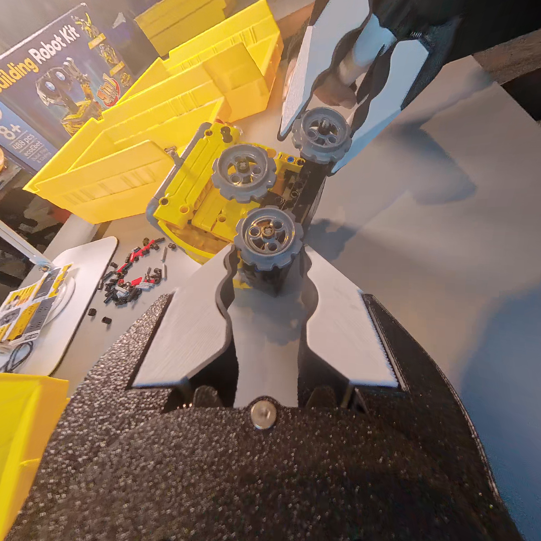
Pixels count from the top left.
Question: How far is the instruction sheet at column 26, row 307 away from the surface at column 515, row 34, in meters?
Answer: 0.711 m

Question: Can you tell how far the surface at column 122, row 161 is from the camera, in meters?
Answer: 0.289 m

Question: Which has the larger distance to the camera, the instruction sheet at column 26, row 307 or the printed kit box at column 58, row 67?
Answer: the printed kit box

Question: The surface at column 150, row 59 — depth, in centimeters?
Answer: 79.0 cm

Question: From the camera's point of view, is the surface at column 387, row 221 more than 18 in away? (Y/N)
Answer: N

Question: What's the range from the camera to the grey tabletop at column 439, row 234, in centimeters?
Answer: 18.5 cm

